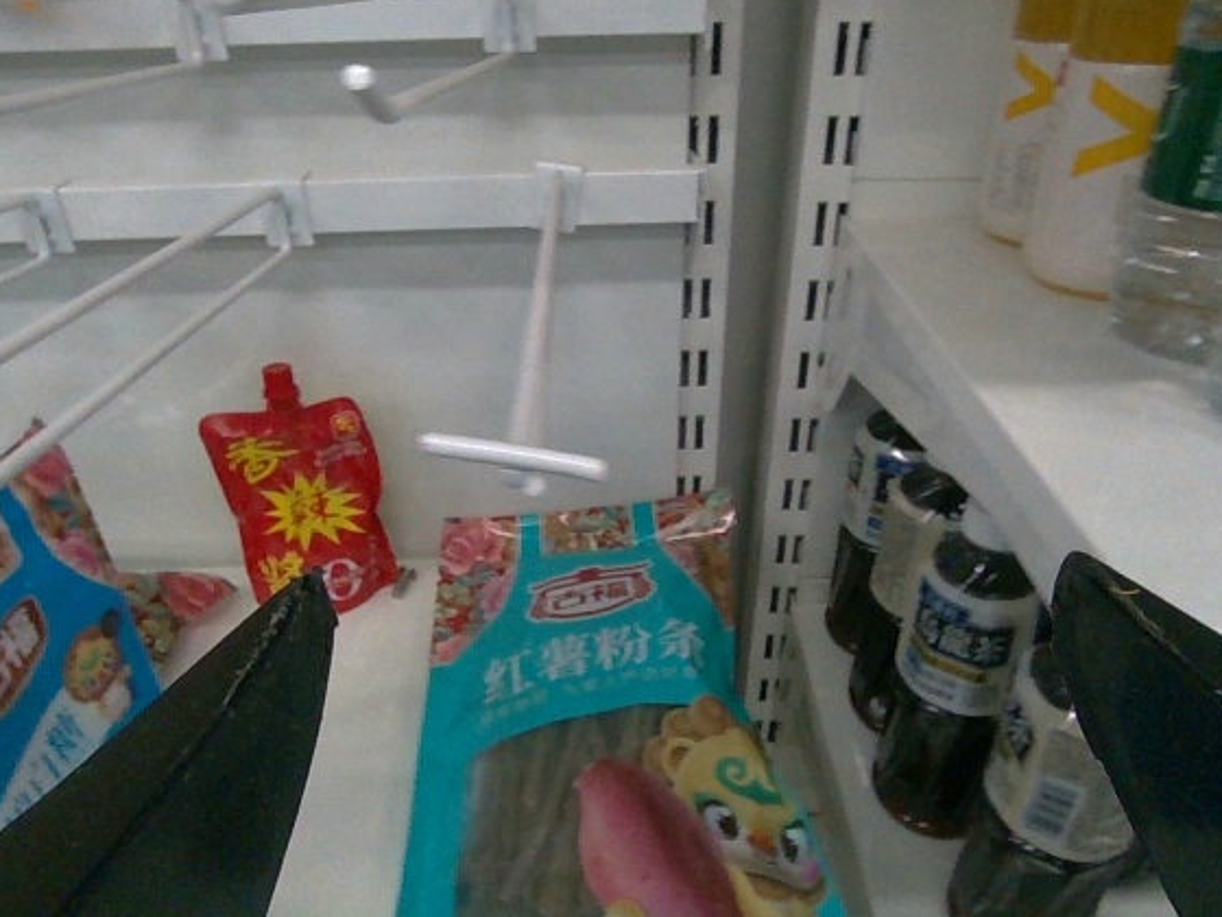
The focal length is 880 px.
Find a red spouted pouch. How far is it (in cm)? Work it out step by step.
Pixel: (295, 463)
Opposite edges: (233, 513), (378, 463)
Span in the image = √((378 - 233)² + (513 - 463)²) = 153 px
Real span ≈ 9.3 cm
Depth = focal length × real span / span in the image = 880 × 9.3 / 153 = 53.5 cm
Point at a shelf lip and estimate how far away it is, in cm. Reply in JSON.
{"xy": [1085, 437], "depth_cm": 30.4}
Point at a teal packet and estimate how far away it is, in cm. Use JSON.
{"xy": [596, 780], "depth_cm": 40.8}
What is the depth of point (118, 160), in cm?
47.7
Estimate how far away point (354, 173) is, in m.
0.48
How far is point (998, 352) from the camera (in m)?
0.36
